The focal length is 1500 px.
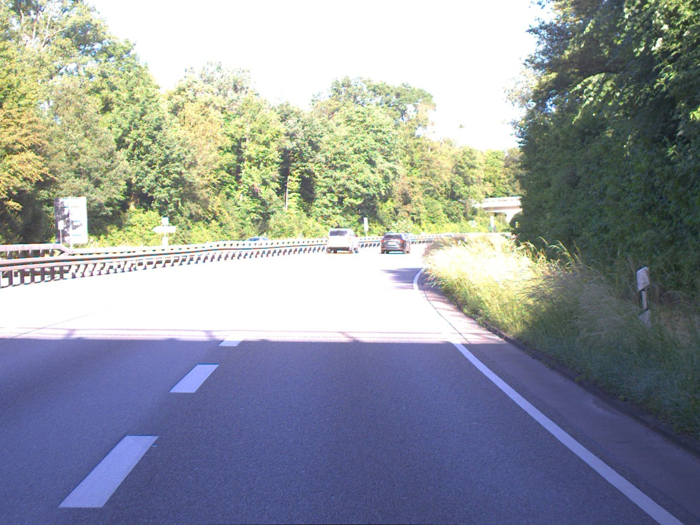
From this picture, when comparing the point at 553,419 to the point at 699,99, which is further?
the point at 699,99

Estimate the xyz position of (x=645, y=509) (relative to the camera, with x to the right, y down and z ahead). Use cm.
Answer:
(168, 139, 855)

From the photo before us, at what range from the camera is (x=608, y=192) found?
35940mm

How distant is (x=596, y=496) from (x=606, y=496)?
0.18 metres

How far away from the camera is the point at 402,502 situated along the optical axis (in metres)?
8.68

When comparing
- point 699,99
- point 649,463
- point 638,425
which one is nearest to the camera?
point 649,463

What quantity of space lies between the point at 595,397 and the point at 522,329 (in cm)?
794

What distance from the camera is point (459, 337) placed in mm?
22358

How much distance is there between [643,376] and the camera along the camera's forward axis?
43.6ft

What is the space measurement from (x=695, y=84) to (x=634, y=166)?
810 centimetres

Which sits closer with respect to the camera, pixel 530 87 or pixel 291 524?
pixel 291 524

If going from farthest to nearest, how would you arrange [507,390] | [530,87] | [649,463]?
[530,87] > [507,390] > [649,463]

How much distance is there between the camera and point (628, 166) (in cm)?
3229

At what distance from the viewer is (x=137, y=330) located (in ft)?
75.2

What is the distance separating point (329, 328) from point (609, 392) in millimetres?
9993

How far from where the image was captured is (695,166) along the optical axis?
933 inches

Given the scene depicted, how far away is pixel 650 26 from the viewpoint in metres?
26.2

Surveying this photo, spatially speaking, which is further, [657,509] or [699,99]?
[699,99]

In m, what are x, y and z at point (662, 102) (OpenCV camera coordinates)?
(5.39, -2.74, 25.96)

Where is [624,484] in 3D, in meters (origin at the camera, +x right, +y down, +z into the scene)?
(1.71, 1.37, 9.37)

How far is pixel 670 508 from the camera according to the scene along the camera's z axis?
8600 millimetres

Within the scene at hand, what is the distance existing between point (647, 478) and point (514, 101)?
64.8m

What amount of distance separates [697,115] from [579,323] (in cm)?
728
